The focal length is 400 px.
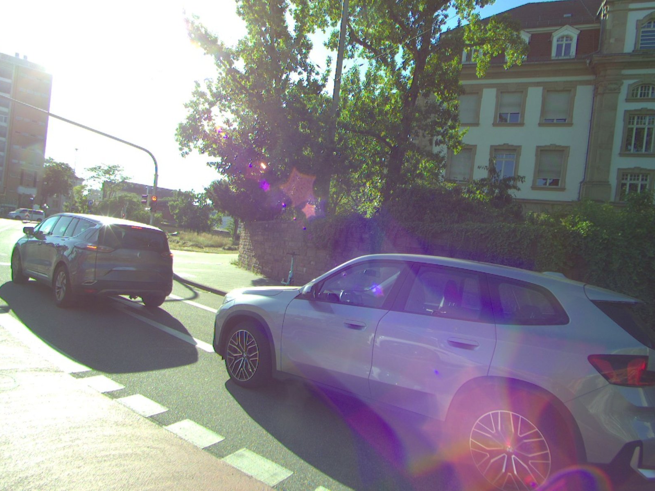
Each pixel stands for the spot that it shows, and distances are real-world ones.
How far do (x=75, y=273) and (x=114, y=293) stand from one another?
0.68m

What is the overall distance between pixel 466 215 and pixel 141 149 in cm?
1570

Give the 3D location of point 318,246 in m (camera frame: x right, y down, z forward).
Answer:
(-0.30, 0.04, 14.18)

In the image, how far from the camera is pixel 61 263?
24.1ft

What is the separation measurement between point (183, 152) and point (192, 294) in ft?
20.9

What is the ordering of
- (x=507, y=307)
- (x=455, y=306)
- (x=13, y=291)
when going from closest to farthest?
(x=507, y=307)
(x=455, y=306)
(x=13, y=291)

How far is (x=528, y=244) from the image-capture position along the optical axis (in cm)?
925

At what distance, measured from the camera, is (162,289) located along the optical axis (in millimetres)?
7569

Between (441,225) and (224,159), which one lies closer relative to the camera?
(441,225)

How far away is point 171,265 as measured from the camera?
310 inches

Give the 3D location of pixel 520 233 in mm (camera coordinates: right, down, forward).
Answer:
(4452, -258, 9359)

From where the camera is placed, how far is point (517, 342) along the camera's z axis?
288 centimetres

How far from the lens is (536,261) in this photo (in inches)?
360

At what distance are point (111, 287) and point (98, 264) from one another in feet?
1.36

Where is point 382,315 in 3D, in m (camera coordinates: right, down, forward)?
(0.48, 0.59, 3.49)

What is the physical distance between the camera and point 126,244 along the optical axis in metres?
7.09

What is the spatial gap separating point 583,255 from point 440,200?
3.95m

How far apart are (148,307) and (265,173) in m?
13.2

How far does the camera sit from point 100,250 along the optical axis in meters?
6.86

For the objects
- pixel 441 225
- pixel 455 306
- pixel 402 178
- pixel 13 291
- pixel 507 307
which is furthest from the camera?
pixel 402 178

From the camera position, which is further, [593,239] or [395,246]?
[395,246]

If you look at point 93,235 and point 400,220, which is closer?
point 93,235

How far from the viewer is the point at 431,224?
11.0m
